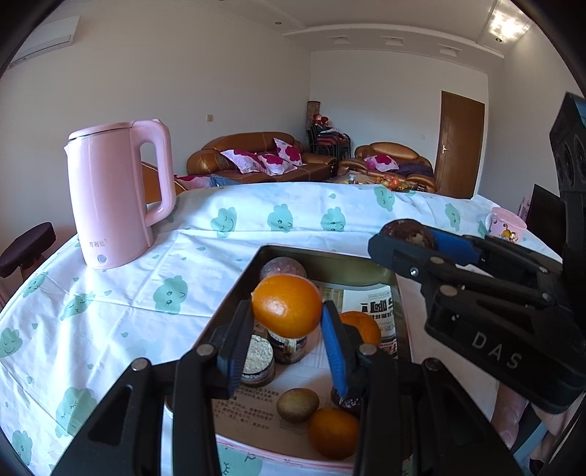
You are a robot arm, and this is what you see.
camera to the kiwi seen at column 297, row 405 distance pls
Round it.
12 cm.
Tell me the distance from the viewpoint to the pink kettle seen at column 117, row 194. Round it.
25 cm.
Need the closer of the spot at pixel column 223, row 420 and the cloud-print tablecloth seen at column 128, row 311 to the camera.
The spot at pixel column 223, row 420.
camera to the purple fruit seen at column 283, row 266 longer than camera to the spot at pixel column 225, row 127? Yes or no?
No.
